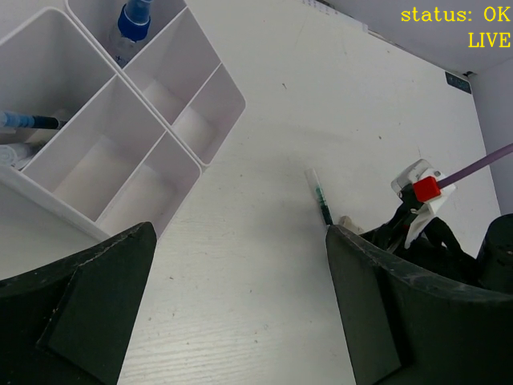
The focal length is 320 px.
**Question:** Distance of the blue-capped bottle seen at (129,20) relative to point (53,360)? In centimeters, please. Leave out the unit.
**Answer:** 24.5

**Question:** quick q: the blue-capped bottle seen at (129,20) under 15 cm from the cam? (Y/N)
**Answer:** N

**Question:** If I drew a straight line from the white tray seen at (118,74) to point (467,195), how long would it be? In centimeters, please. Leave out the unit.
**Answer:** 70.2

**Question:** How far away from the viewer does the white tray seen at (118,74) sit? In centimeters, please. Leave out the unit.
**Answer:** 22.3

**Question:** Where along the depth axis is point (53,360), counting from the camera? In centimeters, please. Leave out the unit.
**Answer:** 7.7

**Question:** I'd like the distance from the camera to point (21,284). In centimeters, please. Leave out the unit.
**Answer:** 7.7

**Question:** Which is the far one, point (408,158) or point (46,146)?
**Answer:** point (408,158)

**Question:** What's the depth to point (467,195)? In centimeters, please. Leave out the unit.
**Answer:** 65.2

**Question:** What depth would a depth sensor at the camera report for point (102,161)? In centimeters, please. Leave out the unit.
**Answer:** 31.0

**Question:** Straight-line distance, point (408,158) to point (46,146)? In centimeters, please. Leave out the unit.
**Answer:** 56.7

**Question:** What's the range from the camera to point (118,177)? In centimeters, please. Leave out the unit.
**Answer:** 31.4

